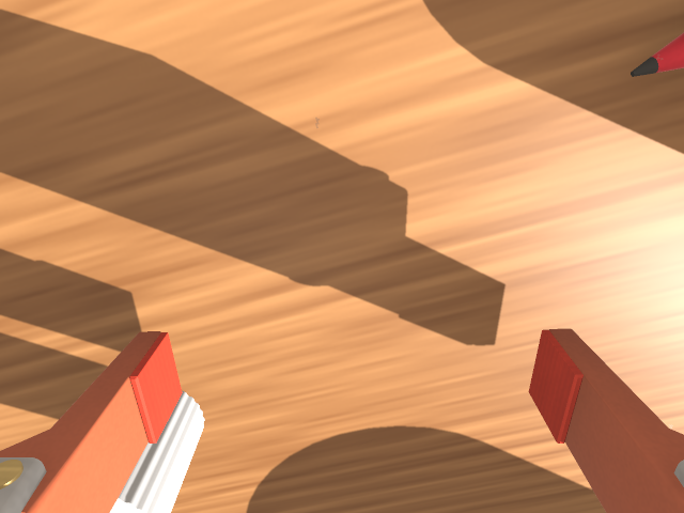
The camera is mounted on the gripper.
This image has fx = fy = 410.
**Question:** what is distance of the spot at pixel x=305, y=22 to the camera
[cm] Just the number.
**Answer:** 7.4

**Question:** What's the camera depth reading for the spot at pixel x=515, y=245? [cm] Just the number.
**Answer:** 9.3

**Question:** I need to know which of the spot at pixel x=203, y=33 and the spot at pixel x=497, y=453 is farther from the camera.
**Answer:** spot at pixel x=497, y=453

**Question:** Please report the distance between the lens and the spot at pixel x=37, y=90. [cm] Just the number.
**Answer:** 7.9

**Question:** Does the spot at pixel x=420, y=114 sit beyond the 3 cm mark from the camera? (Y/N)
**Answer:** Y

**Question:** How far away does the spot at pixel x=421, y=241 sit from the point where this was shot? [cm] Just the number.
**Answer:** 9.2

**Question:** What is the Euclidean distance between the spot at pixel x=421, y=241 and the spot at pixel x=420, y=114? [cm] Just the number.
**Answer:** 2.7

